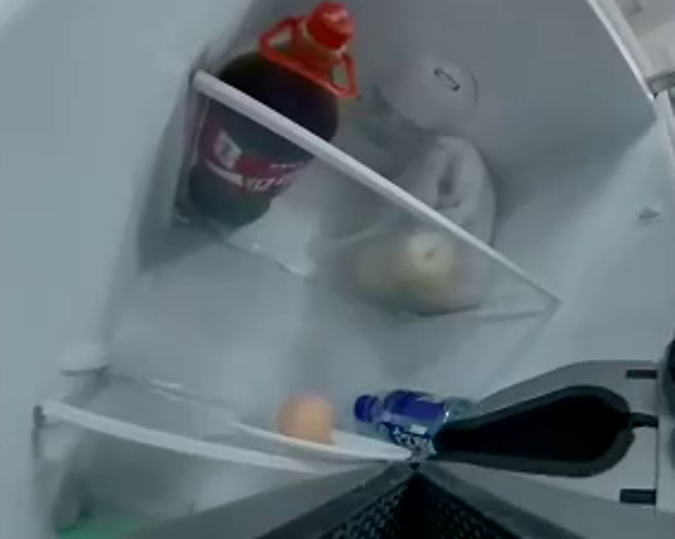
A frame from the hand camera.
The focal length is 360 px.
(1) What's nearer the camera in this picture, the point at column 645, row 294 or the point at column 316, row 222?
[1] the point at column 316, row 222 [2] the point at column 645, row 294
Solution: [2] the point at column 645, row 294
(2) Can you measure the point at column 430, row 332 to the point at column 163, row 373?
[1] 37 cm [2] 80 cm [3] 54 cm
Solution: [1] 37 cm
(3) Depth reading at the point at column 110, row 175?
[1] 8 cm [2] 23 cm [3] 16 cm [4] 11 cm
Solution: [3] 16 cm
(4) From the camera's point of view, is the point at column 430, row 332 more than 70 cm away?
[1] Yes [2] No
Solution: [2] No
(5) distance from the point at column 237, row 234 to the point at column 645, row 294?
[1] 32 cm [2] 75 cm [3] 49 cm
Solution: [3] 49 cm
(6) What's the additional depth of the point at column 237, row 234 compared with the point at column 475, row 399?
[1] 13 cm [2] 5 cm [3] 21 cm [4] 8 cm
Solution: [4] 8 cm
